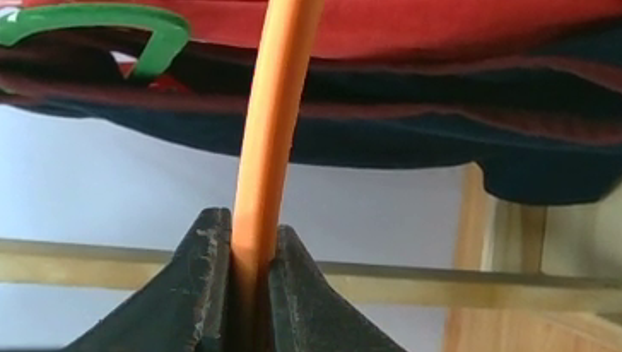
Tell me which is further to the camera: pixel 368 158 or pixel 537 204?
pixel 537 204

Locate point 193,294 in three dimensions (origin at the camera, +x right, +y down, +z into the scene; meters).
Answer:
(-0.016, 0.016, 0.099)

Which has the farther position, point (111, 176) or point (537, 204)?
point (111, 176)

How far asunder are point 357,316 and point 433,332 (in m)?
0.71

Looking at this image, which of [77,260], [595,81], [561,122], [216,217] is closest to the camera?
[216,217]

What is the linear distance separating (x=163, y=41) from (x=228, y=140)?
0.10 meters

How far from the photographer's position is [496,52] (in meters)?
0.32

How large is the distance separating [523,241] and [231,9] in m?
0.42

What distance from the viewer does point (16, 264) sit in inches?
15.08

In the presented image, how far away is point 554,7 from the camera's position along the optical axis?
1.041ft

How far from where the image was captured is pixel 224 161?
70.2 cm

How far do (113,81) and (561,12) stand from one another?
0.645 ft

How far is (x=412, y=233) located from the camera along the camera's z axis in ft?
2.51

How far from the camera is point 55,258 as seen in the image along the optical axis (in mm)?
390

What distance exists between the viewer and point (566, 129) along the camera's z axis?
12.45 inches

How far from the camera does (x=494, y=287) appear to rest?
470 mm

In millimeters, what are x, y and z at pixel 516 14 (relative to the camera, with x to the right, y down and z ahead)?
(86, -68, 313)
